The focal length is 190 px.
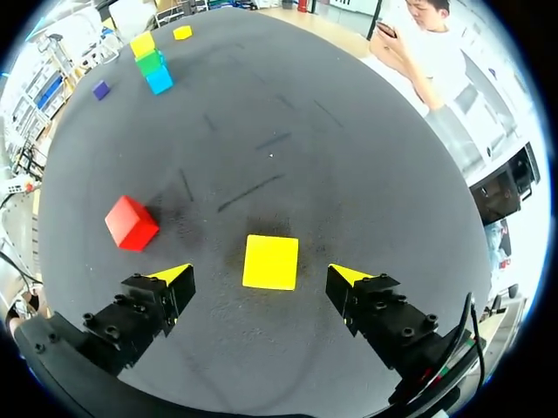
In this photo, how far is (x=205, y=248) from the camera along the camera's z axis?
5.09 inches

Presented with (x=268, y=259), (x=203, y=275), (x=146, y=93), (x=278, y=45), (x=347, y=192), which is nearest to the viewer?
(x=268, y=259)

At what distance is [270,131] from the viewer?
6.47 inches

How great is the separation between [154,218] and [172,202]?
0.070 ft

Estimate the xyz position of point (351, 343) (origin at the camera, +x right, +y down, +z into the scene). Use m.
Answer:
(0.068, 0.113, 0.103)

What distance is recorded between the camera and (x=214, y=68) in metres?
0.208

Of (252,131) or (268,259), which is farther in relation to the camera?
(252,131)

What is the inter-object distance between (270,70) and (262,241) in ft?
0.739

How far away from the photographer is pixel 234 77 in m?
0.197

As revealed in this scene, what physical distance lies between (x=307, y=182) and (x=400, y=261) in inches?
4.38

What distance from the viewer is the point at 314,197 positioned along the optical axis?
14.3 cm

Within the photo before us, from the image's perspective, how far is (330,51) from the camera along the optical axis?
0.235m

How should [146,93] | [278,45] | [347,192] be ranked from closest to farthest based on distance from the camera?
[347,192] → [146,93] → [278,45]

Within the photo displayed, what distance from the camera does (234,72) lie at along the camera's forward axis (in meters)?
0.201

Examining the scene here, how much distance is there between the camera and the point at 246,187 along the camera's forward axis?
0.477ft

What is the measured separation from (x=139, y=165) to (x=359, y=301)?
20.8cm

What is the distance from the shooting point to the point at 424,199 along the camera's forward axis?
0.144 meters

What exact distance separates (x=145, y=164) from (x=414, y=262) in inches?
10.95

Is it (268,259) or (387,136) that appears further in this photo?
(387,136)

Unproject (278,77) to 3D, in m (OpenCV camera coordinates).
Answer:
(0.015, -0.159, 0.196)

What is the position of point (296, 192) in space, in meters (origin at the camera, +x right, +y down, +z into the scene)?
(0.024, -0.008, 0.145)

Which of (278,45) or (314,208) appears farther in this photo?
(278,45)

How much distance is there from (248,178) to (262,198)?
20 mm
